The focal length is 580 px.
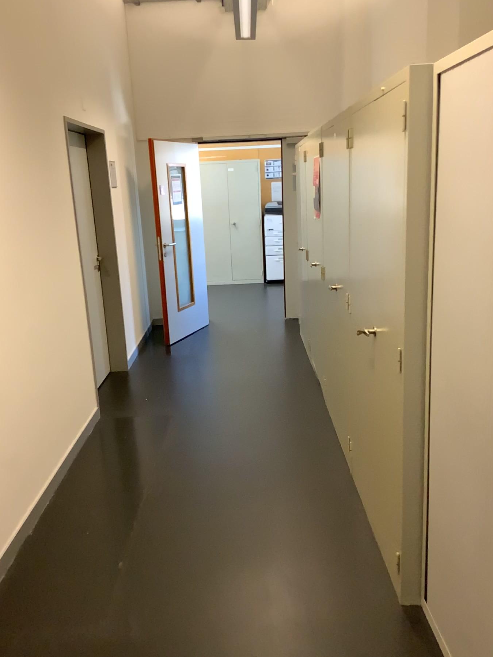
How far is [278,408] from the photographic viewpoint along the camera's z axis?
4.18 metres

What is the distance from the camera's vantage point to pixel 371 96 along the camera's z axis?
2.20 metres

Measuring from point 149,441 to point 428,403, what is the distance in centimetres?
225

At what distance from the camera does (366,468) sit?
261 cm

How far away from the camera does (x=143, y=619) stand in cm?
220

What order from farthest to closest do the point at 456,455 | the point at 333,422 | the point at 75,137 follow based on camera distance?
the point at 75,137 > the point at 333,422 > the point at 456,455

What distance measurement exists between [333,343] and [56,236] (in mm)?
1749

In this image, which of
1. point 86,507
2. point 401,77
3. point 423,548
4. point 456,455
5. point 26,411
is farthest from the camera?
point 86,507

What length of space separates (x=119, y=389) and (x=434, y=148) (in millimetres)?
3464

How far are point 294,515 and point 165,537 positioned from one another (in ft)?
2.04

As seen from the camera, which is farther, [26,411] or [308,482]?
[308,482]

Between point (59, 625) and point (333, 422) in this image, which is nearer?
point (59, 625)

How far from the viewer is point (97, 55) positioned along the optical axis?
14.7 feet

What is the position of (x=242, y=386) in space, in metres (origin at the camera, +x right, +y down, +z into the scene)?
(-0.03, 0.47, 4.65)

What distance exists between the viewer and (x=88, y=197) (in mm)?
4557

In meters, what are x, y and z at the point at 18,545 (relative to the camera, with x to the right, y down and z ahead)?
(-1.00, 0.95, 2.55)

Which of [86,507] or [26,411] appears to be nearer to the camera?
[26,411]

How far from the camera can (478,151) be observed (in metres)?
1.44

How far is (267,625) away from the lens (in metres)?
2.14

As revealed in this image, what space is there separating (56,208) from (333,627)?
2.55 m

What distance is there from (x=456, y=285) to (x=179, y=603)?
5.25 ft

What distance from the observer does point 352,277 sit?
2.83 metres

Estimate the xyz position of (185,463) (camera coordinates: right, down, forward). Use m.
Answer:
(-0.36, 0.79, 3.41)
